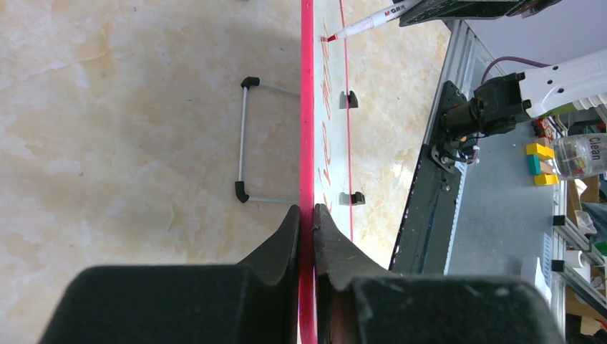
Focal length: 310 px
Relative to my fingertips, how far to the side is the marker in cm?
5 right
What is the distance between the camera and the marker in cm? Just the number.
23
